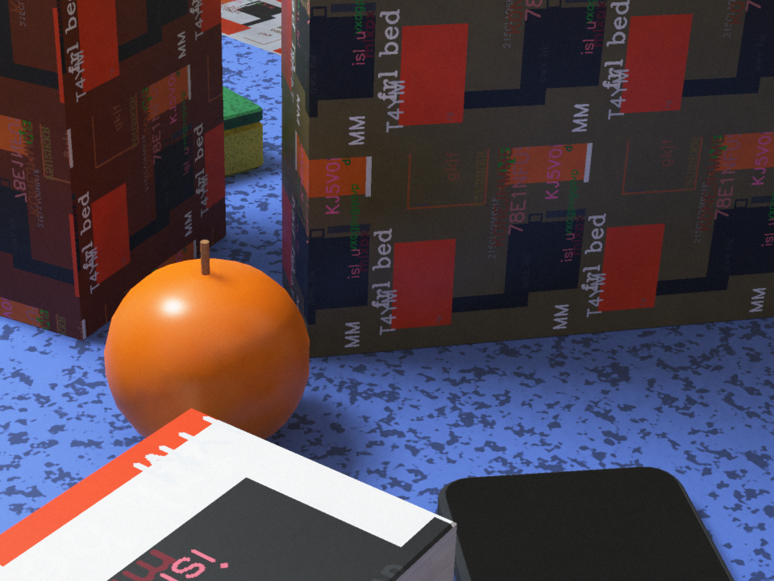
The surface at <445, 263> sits 49 cm from the camera.
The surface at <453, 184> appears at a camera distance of 48 cm.
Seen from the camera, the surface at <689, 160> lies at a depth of 49 cm.
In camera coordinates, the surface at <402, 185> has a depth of 47 cm.
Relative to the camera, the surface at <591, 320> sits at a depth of 51 cm.
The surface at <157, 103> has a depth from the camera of 51 cm.
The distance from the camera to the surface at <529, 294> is 50 cm.
